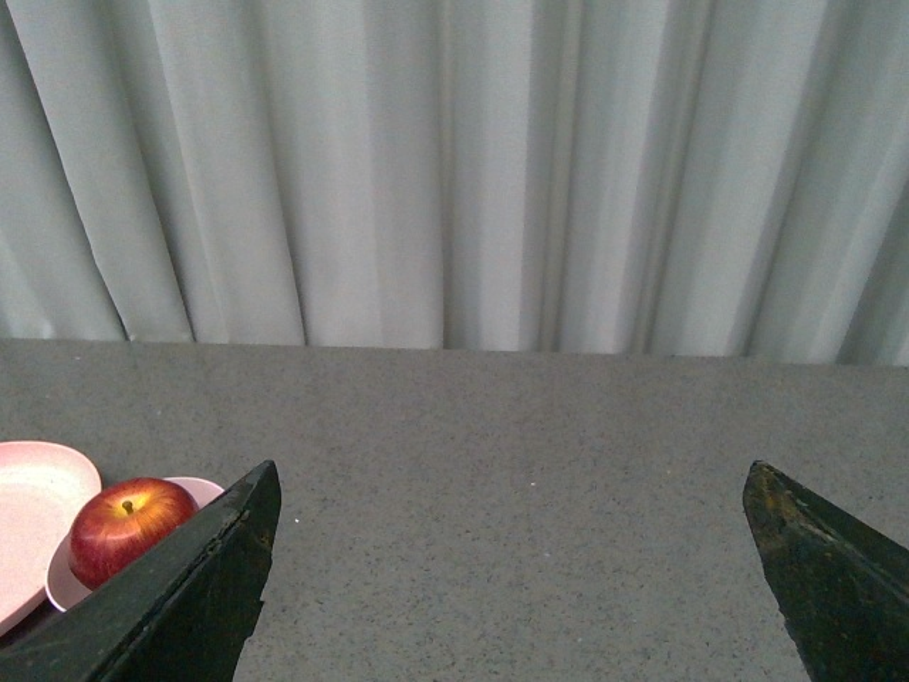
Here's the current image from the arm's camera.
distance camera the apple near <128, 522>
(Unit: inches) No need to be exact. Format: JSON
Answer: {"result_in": 14}
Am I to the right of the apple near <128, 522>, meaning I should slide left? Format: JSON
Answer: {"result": true}
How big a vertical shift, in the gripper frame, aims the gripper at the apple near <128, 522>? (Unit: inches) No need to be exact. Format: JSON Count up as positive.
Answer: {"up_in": -8}
